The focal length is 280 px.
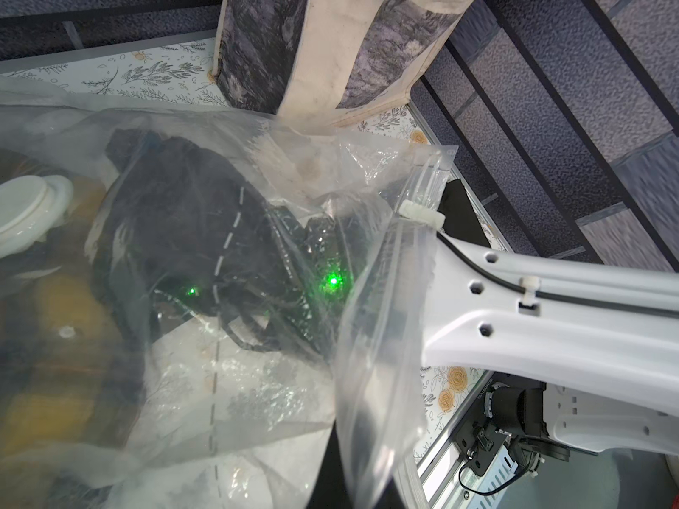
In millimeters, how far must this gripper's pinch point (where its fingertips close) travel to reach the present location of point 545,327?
92

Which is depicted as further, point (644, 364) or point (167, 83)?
point (167, 83)

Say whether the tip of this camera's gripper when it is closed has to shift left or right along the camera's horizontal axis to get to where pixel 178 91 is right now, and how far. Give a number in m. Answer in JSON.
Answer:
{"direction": "left", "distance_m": 0.247}

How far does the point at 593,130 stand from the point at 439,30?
0.315m

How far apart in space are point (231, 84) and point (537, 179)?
569 mm

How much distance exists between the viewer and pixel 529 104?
0.499 metres

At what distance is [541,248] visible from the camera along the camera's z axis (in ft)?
1.974

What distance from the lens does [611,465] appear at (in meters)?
0.510

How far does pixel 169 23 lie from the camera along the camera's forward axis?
469mm

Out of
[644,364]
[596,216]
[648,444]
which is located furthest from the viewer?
[596,216]

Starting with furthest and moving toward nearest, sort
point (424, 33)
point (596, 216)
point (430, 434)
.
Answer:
point (596, 216) > point (430, 434) > point (424, 33)

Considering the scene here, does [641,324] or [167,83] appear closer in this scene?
[641,324]

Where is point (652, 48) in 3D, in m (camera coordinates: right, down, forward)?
(0.418, -0.257, 0.364)

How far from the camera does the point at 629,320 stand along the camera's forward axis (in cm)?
11.5

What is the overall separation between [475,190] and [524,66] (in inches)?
9.54

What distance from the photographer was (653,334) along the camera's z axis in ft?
0.361

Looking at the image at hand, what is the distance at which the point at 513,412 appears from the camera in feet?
1.337

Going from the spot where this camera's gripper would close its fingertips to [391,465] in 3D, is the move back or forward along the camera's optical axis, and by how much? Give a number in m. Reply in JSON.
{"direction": "back", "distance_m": 0.027}

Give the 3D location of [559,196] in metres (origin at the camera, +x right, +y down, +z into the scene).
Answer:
(0.419, -0.104, 0.530)

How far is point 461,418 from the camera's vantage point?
444 mm

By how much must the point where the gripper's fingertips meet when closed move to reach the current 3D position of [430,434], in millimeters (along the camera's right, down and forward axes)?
(132, 200, 324)

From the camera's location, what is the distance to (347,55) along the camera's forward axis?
0.365 metres

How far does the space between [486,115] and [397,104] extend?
17.9 cm

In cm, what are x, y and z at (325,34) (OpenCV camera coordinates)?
(-1.6, -24.1, 33.3)

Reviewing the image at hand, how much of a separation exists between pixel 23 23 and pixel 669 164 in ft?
2.940

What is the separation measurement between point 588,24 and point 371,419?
1.948 ft
